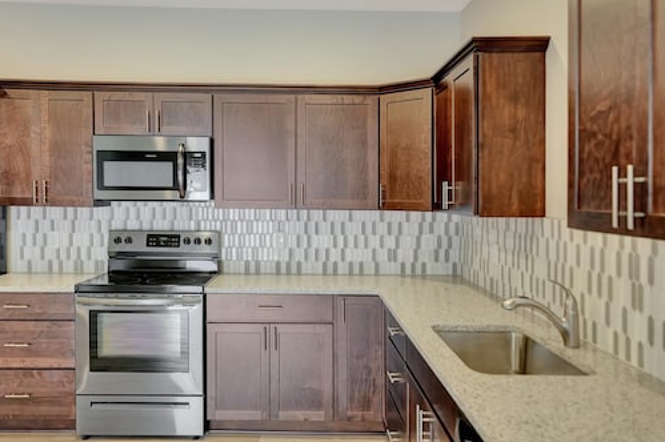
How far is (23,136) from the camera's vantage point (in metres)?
3.37

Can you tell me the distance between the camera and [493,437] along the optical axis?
1313 millimetres

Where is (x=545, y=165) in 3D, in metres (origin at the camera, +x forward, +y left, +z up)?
(2.52, -0.96, 0.25)

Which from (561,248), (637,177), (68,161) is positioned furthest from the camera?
(68,161)

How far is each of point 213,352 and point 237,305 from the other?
310 millimetres

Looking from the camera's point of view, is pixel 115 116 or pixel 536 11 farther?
pixel 115 116

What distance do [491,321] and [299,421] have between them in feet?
4.82

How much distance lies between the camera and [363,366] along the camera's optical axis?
3.32 metres

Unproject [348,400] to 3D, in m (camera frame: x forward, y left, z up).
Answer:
(3.32, -0.09, -1.07)

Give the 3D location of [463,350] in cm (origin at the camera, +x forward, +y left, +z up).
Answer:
(234, -54, -54)

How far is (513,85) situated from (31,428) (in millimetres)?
3316

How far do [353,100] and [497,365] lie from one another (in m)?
1.90

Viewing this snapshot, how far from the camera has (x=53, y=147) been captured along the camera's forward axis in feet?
11.1

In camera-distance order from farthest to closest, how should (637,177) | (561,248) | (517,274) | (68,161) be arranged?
(68,161) → (517,274) → (561,248) → (637,177)

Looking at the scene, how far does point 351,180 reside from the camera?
3552 millimetres

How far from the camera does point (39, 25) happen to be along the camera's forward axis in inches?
145

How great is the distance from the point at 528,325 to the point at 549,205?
0.54 meters

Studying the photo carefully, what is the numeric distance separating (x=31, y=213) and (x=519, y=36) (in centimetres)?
326

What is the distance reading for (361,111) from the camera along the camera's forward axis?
3536 mm

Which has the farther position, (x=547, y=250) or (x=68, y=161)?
(x=68, y=161)

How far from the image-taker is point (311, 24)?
3.82 metres

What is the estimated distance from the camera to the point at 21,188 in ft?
11.1
